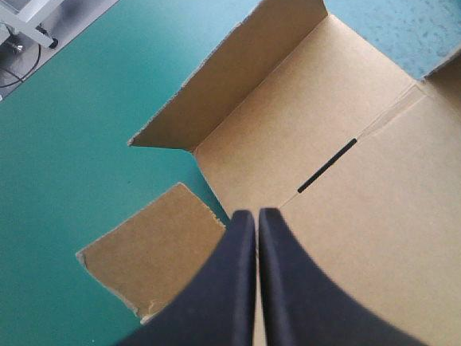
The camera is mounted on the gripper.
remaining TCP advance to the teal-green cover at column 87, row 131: 32.6 centimeters
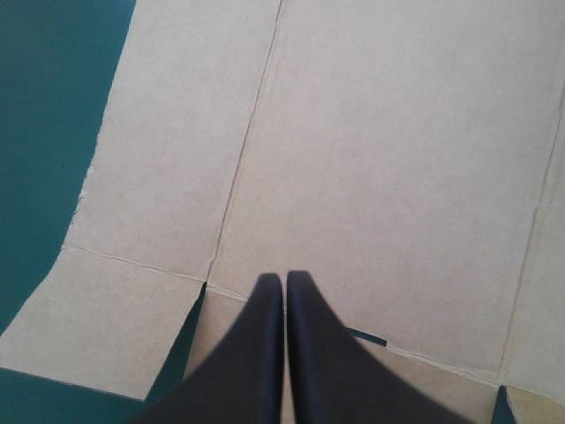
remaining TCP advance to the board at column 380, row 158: 15.6 centimeters
